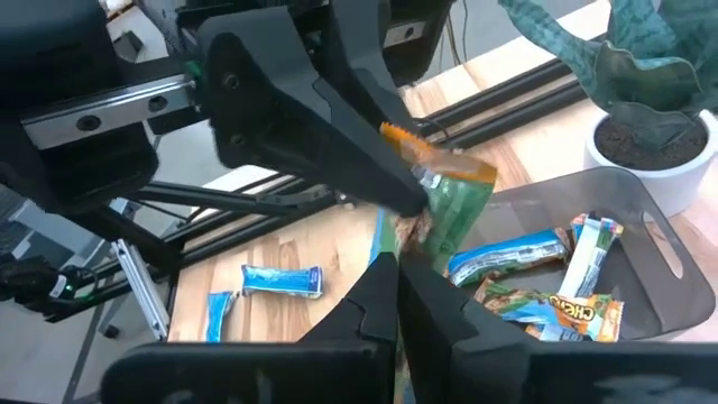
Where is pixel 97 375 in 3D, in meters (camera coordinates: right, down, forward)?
(-1.259, 0.818, 1.731)

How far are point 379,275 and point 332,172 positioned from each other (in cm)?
5.3

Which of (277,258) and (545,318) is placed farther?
(277,258)

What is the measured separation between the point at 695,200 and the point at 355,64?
1.284ft

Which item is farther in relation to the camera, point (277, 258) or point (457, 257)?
point (277, 258)

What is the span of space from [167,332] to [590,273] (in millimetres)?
538

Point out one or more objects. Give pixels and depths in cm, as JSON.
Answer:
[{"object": "multicoloured granola bar", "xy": [450, 202], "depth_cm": 11.2}, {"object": "grey bin", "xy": [628, 279], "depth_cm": 31.9}]

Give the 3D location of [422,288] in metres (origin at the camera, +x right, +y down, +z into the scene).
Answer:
(0.014, 0.018, 0.080)

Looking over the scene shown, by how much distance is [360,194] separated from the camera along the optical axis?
0.423 feet

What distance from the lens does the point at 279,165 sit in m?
0.140

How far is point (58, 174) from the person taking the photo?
11.5 centimetres

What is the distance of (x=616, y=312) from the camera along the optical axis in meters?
0.271

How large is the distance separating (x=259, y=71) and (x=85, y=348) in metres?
2.383

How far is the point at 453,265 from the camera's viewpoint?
37.3cm

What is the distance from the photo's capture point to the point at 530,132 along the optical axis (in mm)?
469

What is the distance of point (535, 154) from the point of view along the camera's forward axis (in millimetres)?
448

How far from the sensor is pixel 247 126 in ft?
0.420
